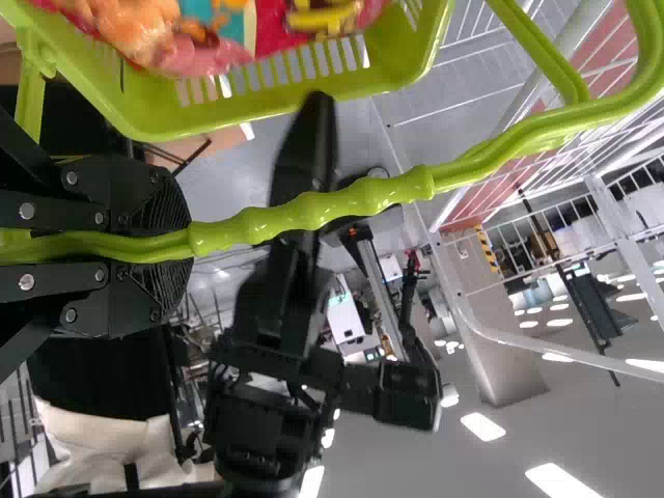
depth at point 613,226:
55.8cm
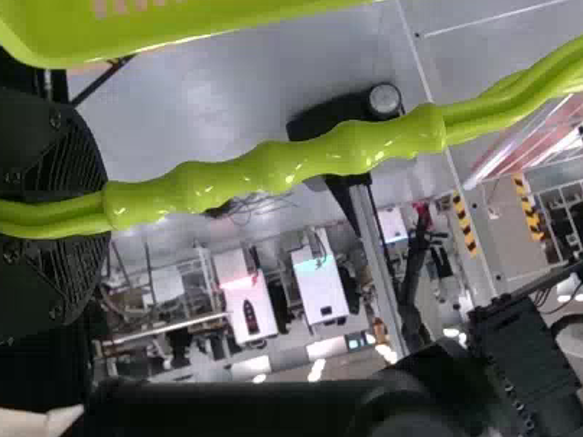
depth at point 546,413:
31.1cm
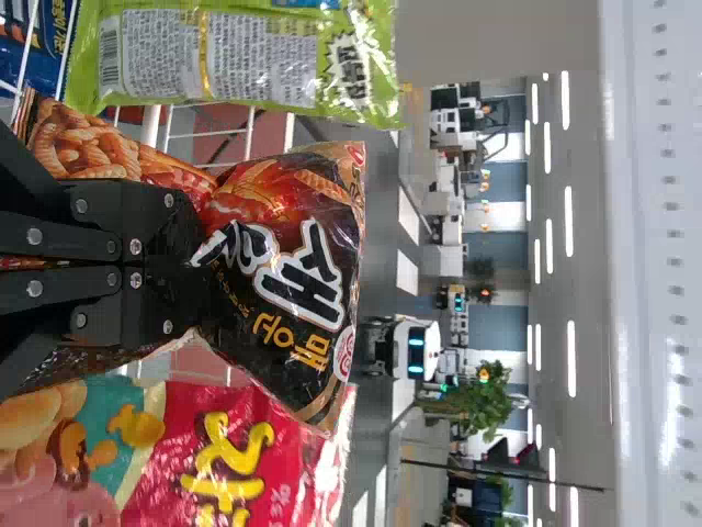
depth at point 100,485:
20.9cm
